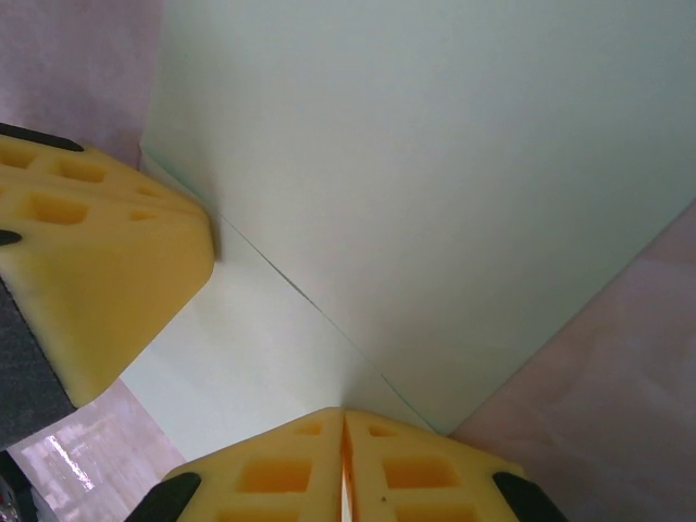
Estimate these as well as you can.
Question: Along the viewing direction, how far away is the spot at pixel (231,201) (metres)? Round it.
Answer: 0.09 metres

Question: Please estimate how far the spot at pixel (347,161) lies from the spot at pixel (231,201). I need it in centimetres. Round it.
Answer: 3 centimetres

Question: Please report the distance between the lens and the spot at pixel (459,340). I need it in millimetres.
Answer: 70 millimetres

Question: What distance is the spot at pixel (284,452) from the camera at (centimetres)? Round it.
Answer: 7 centimetres

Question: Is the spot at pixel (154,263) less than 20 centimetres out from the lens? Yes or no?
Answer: yes

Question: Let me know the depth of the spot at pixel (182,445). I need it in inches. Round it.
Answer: 6 inches

